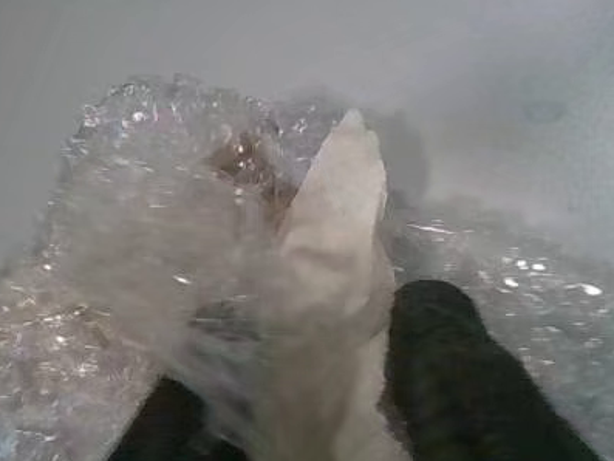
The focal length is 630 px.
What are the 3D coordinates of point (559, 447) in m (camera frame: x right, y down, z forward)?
(0.025, 0.022, 0.063)

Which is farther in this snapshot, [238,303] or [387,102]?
[387,102]

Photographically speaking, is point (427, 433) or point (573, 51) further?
point (573, 51)

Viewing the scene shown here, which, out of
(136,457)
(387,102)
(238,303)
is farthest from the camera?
(387,102)

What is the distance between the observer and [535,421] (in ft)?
0.215

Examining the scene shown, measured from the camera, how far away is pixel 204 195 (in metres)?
0.107

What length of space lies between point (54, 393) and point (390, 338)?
64 mm

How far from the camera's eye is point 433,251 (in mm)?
107

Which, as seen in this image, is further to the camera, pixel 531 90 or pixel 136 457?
pixel 531 90

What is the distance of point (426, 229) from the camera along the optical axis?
0.363ft

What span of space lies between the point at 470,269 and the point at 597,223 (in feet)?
0.084

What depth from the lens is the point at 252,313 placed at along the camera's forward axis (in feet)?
0.294

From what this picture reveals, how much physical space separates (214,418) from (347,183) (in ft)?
0.146

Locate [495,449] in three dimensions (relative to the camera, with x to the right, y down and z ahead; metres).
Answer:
(0.019, 0.022, 0.062)

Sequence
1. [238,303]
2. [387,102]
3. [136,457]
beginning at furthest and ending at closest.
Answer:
[387,102] → [238,303] → [136,457]

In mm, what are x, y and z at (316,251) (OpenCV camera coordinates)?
(1, 3, 94)

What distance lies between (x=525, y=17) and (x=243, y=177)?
66mm

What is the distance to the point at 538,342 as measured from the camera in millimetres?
94

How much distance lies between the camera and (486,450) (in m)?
0.063

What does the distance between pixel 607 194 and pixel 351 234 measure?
0.048 meters

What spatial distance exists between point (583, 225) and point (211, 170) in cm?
6.6

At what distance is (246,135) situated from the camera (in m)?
0.116

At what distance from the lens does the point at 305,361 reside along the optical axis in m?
0.087
